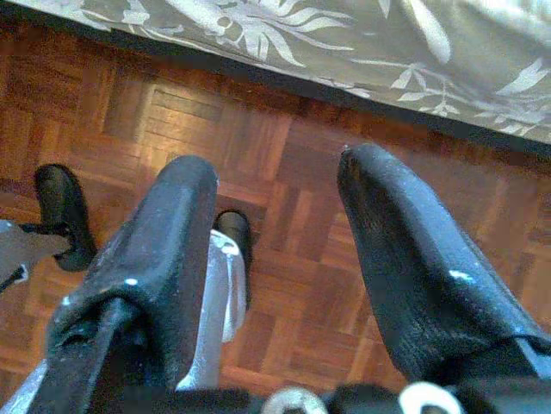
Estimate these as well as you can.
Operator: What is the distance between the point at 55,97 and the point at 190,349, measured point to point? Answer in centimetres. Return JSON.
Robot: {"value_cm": 72.3}
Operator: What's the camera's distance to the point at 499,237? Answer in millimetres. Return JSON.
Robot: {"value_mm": 672}
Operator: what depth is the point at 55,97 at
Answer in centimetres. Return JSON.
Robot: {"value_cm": 63.5}
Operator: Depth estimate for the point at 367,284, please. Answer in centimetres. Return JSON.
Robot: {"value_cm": 8.3}
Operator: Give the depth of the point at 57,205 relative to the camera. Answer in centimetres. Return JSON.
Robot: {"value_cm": 62.7}
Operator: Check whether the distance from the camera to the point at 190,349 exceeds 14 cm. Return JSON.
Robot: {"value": false}
